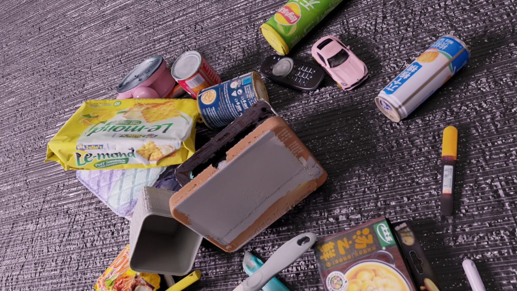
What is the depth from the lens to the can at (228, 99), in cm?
65.7
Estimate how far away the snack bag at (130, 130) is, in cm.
64.3
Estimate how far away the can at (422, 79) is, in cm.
53.8
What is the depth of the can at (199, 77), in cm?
70.7
